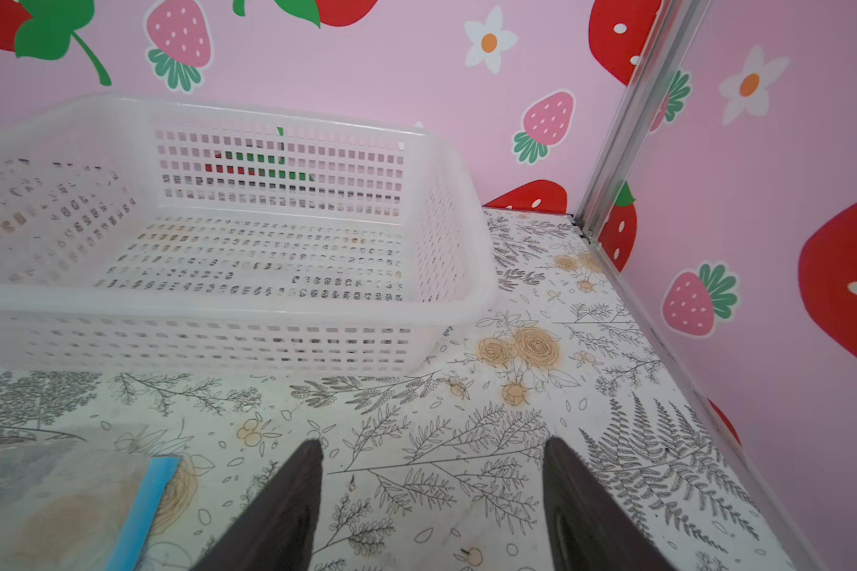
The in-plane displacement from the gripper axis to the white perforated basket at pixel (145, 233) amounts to 28.1 cm to the left and 5.2 cm down.
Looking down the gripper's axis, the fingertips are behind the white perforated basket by 26.7 cm.
